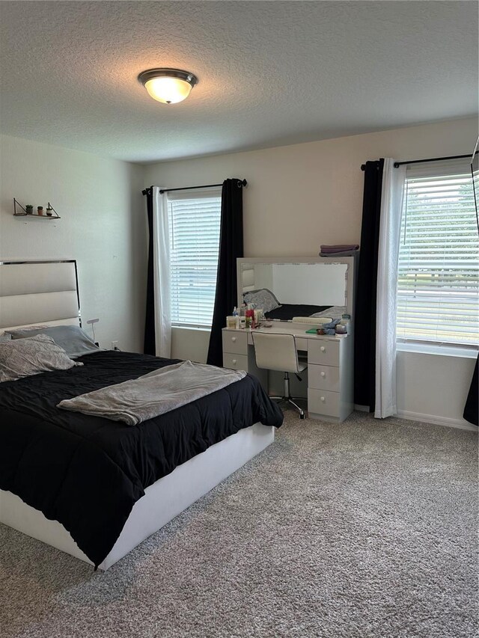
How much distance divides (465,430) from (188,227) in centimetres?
363

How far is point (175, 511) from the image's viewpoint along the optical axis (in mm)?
2779

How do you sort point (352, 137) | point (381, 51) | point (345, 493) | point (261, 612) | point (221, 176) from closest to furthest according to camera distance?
1. point (261, 612)
2. point (381, 51)
3. point (345, 493)
4. point (352, 137)
5. point (221, 176)

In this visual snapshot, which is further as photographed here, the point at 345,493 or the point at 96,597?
the point at 345,493

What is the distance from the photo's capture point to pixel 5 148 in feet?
13.6

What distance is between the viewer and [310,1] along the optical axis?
2.02 meters

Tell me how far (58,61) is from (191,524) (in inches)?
110

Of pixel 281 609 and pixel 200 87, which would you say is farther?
pixel 200 87

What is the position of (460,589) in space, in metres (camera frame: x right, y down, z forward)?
(1.04, 1.28, 2.15)

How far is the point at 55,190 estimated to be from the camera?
182 inches

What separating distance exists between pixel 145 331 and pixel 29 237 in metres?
1.82

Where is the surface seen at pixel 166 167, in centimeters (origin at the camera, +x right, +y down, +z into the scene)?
(-88, -183, 551)

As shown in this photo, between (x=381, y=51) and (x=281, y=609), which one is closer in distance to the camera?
(x=281, y=609)

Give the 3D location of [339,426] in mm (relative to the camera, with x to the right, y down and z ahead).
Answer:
(899, 970, 4117)

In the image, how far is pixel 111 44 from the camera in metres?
2.41

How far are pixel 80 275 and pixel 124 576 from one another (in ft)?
11.2

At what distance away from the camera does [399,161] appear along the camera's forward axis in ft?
13.4

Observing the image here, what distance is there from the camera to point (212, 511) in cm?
284

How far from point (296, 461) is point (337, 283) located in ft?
5.94

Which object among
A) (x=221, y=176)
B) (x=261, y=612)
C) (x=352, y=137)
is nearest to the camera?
(x=261, y=612)

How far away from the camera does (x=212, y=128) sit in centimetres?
400

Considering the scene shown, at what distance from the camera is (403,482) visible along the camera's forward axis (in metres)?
3.15

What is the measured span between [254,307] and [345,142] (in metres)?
1.87
